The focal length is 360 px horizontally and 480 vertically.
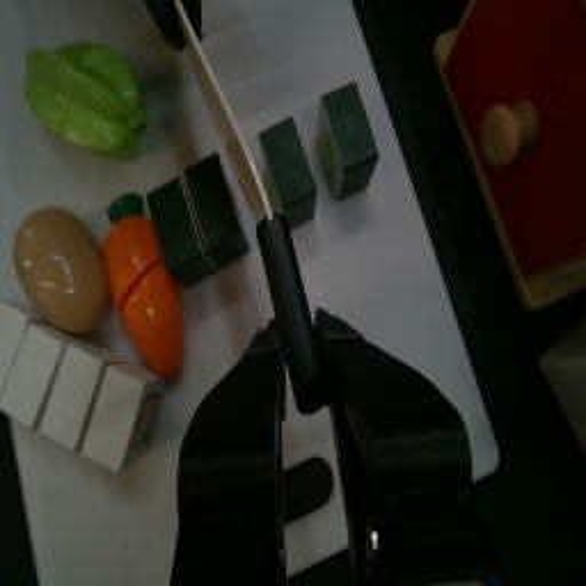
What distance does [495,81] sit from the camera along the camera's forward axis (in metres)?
0.213

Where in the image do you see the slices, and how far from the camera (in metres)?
(287,168), 0.210 metres

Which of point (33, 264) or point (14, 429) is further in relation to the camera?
point (14, 429)

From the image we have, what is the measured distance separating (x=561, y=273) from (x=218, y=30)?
0.270m

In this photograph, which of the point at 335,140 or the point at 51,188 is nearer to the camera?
the point at 335,140

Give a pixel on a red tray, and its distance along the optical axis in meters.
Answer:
(532, 115), 0.190 meters

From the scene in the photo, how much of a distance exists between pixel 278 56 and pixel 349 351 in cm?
21.8

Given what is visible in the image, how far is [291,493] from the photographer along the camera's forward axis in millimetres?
225

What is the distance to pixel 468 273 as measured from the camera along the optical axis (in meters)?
0.244

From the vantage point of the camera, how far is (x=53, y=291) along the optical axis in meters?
0.208

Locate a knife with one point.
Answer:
(275, 287)

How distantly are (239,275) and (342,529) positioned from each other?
0.456 feet

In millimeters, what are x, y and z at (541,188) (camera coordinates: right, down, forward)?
(141, -45, 201)

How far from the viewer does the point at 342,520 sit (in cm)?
22.3

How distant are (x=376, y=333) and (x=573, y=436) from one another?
0.134m

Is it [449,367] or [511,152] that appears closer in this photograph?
[511,152]

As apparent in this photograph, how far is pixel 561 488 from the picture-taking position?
224mm

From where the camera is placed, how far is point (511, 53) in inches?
7.74

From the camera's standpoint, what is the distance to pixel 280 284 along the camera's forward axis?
0.119 meters

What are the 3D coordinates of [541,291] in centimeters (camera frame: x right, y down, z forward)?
(16.0, -0.1, 22.9)
